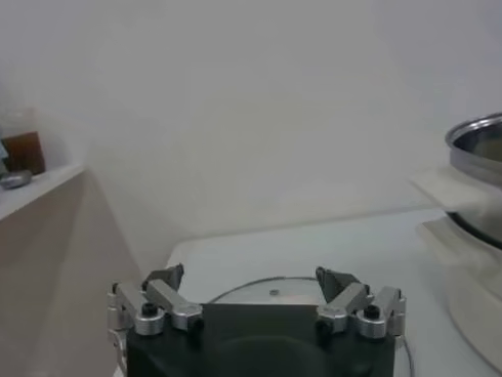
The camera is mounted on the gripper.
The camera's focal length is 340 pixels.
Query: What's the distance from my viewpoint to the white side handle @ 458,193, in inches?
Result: 11.4 in.
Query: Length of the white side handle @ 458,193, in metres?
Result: 0.080 m.
